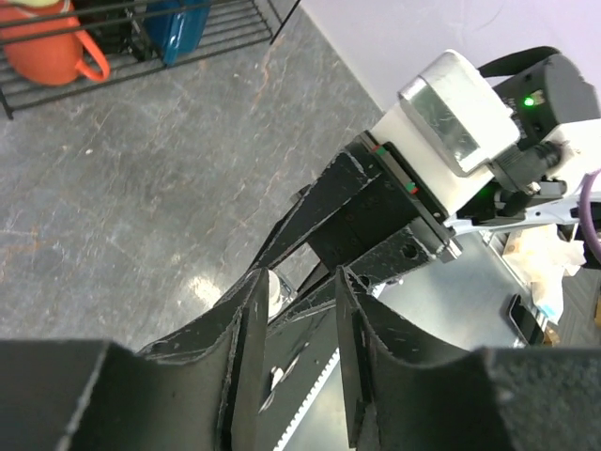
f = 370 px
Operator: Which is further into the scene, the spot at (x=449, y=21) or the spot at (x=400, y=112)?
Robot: the spot at (x=449, y=21)
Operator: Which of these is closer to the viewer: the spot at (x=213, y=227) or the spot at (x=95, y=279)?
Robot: the spot at (x=95, y=279)
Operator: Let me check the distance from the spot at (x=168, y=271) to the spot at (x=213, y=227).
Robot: 9 cm
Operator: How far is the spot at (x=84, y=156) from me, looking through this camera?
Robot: 48 cm
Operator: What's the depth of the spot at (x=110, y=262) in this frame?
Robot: 47 cm
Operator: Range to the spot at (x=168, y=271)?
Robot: 51 cm
